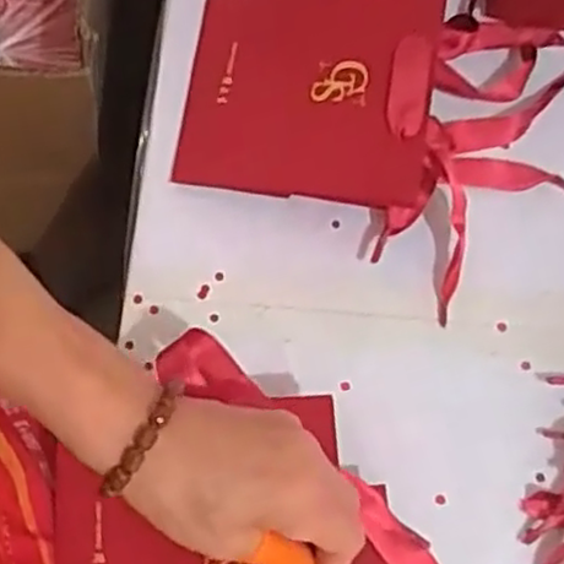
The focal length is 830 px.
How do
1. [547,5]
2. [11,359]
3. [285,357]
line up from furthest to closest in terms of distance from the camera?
1. [547,5]
2. [285,357]
3. [11,359]

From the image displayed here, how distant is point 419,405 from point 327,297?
79 mm

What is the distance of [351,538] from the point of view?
13.13 inches

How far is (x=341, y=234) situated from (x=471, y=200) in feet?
0.261

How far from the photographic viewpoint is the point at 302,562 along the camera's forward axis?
13.69 inches

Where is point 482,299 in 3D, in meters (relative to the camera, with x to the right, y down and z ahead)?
(0.113, 0.011, 0.487)

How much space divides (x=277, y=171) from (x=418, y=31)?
0.113 m

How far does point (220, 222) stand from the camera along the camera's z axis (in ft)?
1.585

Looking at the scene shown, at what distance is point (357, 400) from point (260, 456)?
0.156 m

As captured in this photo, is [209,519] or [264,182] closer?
[209,519]

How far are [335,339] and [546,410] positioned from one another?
0.122m

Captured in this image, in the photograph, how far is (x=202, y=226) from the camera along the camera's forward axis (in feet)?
1.580

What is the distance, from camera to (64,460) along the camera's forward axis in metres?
0.394

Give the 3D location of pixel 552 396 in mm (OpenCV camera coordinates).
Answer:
(149, 64, 477)

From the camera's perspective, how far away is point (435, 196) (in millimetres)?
497

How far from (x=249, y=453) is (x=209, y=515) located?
0.029m

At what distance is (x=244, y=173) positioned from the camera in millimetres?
488

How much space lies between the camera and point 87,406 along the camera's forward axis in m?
0.313

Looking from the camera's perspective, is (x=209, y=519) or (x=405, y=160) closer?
(x=209, y=519)

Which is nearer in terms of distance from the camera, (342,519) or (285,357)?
(342,519)

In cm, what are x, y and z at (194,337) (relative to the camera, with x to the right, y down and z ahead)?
(-4.3, 2.8, 40.7)

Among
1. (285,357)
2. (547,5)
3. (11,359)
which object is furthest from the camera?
(547,5)

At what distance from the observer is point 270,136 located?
1.604ft
